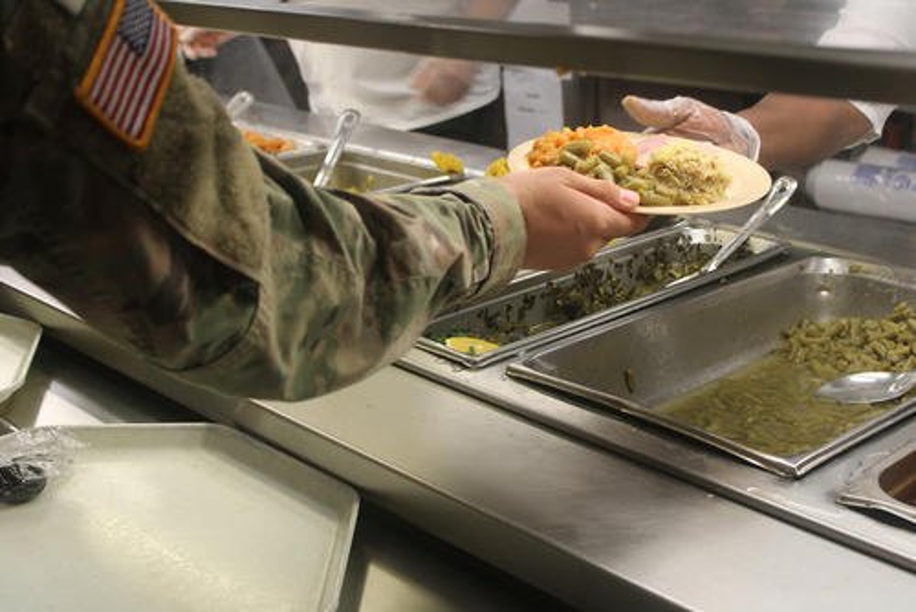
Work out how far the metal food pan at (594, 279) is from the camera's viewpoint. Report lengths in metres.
1.75
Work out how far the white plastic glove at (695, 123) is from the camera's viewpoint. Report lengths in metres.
1.67
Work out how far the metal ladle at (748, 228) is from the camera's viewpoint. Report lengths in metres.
1.79
